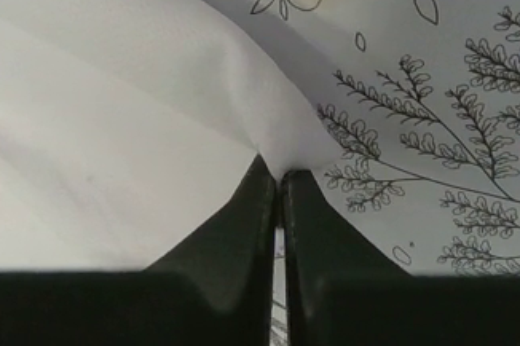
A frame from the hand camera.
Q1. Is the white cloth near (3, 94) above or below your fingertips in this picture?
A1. Above

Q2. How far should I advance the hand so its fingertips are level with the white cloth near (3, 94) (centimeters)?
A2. Around 3.8 centimeters

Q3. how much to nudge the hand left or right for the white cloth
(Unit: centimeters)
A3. 8.5 centimeters left

